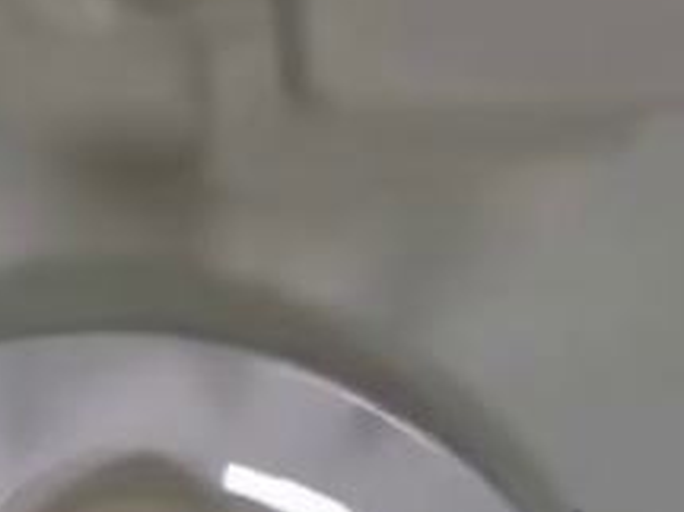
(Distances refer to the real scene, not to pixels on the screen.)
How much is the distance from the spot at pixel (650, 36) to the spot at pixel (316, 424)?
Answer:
17.5cm
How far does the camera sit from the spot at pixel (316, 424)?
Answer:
27.7cm
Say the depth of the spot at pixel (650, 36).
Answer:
36.9cm
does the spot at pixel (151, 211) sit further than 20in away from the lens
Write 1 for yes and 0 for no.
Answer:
0
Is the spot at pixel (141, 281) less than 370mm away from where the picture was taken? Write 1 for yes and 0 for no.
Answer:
1
